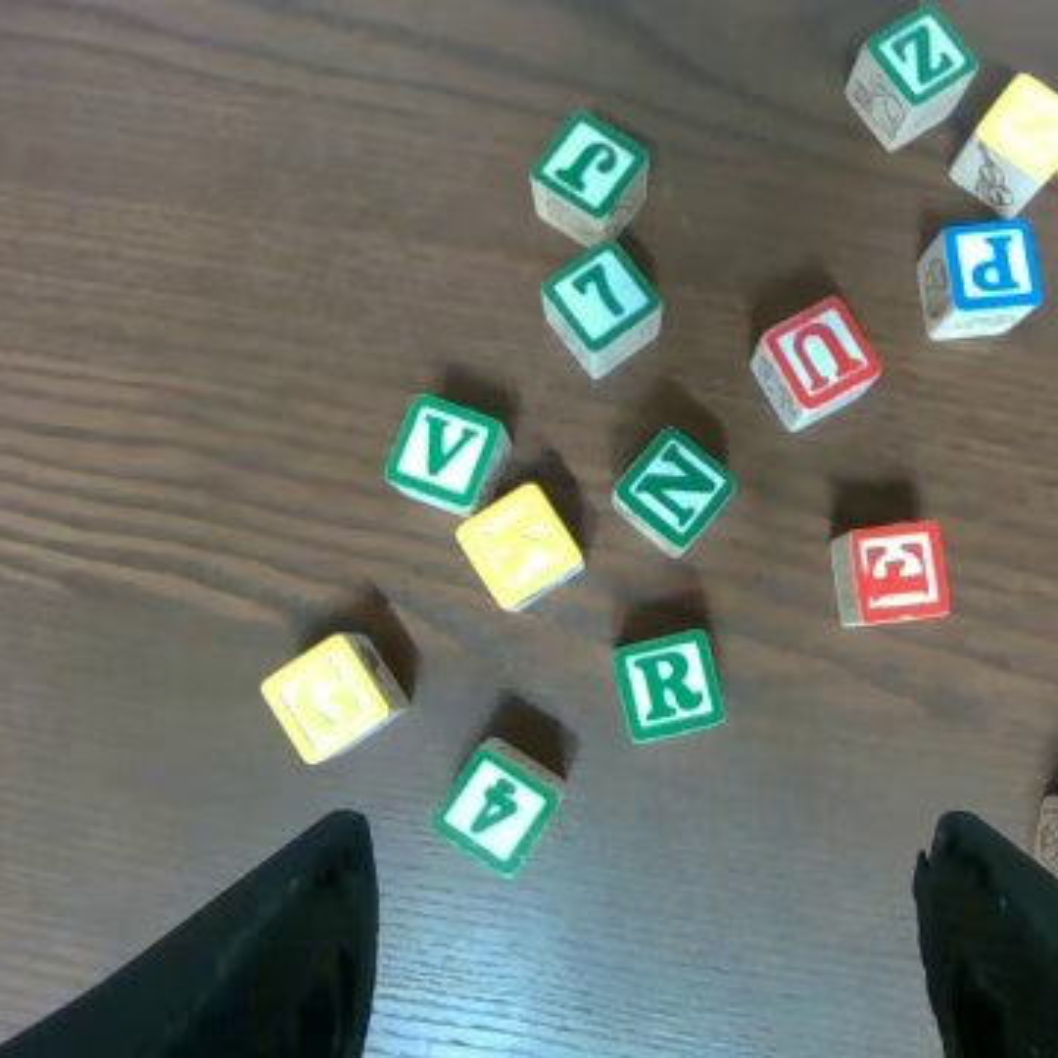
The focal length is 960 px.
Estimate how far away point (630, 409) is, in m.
0.338
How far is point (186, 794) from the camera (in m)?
0.317
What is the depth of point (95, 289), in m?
0.339
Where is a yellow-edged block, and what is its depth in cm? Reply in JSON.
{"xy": [512, 539], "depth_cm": 30.1}
